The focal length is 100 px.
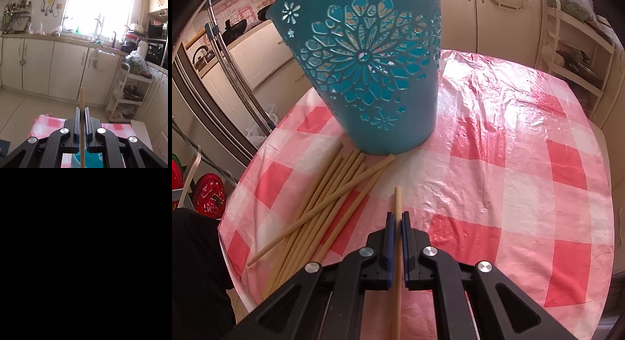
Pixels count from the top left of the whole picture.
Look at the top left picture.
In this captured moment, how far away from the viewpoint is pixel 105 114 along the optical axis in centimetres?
124.1

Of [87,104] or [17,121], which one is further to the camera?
[87,104]

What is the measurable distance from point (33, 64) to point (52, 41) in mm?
343

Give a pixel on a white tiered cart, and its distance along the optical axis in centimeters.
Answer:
(129, 92), 103.7 centimeters

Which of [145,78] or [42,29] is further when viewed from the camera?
[42,29]

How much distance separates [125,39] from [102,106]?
1.020 metres

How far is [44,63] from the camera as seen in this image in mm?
1073

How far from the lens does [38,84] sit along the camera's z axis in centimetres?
117.7

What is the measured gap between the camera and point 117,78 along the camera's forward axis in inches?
44.81

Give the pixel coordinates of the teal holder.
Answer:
(93,166)

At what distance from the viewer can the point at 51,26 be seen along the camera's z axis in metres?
1.351

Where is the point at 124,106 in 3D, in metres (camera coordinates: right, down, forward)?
(0.478, 0.265, 1.148)

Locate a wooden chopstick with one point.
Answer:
(81, 97)

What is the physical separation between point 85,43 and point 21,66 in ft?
2.610

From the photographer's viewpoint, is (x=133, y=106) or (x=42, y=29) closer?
(x=133, y=106)

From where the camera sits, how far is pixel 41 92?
1.228m

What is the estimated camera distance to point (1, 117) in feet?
2.493

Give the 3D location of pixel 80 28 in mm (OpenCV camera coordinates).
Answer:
(-57, -884, 1481)

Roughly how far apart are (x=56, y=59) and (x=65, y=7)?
0.947 m

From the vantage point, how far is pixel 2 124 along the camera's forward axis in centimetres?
70.4
